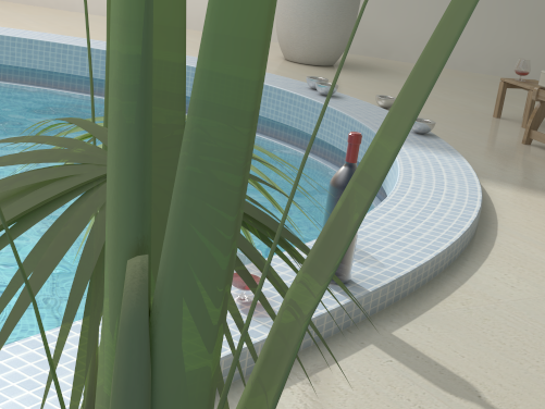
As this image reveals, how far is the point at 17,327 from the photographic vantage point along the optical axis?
2984 mm

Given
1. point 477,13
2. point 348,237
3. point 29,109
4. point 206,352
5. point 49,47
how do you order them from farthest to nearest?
point 477,13 → point 49,47 → point 29,109 → point 348,237 → point 206,352

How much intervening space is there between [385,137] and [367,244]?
9.38 feet

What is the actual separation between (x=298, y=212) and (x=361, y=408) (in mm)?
2385

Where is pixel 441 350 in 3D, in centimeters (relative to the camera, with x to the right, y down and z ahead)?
(45, 40, 263)

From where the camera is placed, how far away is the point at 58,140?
3.11 ft

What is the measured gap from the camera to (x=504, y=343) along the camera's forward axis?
8.99 feet

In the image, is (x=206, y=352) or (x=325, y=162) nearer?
(x=206, y=352)

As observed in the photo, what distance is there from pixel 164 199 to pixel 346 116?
5040 millimetres

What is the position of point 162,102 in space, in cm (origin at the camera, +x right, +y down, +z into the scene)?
(-4, -4, 34)

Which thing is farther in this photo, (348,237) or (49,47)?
(49,47)

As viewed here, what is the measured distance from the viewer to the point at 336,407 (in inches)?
88.0

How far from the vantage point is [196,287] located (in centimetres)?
27

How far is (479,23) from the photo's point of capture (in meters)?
8.26

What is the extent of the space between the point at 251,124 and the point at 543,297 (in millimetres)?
3039

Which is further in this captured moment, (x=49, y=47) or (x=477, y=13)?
(x=477, y=13)

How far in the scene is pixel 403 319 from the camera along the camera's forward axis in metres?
2.81

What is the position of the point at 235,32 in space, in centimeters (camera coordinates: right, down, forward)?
(-1, -4, 24)

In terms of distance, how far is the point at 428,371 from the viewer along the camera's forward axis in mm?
2493

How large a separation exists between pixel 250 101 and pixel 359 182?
0.29 ft

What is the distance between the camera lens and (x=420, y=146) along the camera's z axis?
15.6 feet

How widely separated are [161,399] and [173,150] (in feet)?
0.31

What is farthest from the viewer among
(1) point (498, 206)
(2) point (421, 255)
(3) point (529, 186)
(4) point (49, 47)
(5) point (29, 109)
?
(4) point (49, 47)
